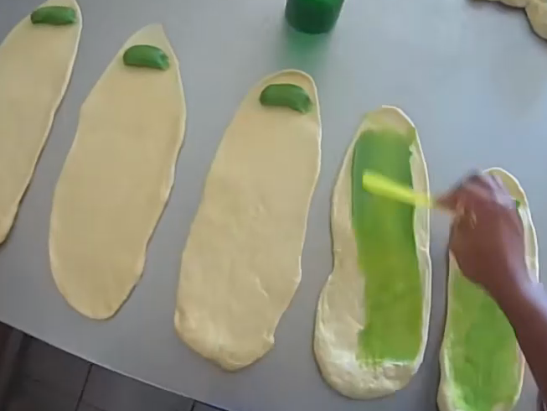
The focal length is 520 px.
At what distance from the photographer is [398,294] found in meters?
0.56

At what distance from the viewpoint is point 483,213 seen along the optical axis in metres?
0.47

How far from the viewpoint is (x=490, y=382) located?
1.798 ft

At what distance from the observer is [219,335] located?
533mm

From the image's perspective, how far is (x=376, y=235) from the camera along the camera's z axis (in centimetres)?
58.8

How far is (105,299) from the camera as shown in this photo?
538 mm

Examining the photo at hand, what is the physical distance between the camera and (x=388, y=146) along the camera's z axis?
2.030ft

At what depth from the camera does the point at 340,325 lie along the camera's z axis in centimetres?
55.5

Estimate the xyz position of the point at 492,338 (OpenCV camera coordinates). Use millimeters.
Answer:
(264, 160, 567)

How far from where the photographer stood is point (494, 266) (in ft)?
1.50
